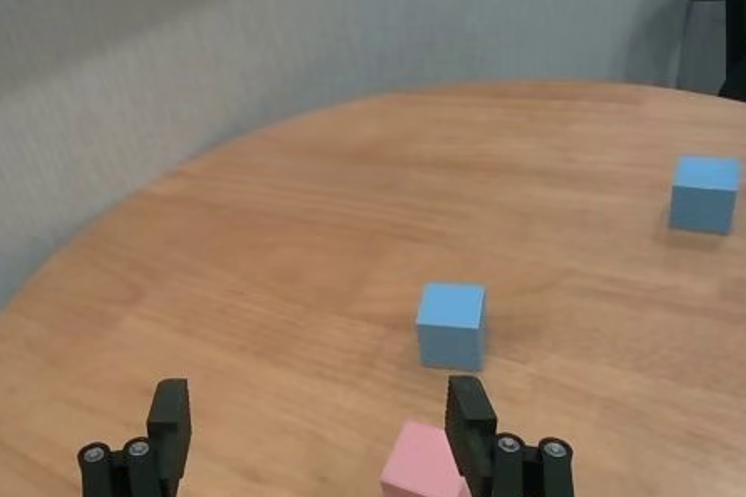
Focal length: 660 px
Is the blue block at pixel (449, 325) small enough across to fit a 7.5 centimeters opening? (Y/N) Y
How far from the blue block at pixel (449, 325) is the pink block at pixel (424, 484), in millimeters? About 84 millimeters apart.
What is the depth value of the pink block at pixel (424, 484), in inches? It's roughly 9.6 inches from the lens.
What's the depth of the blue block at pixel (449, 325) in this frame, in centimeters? Around 30.7 centimeters.
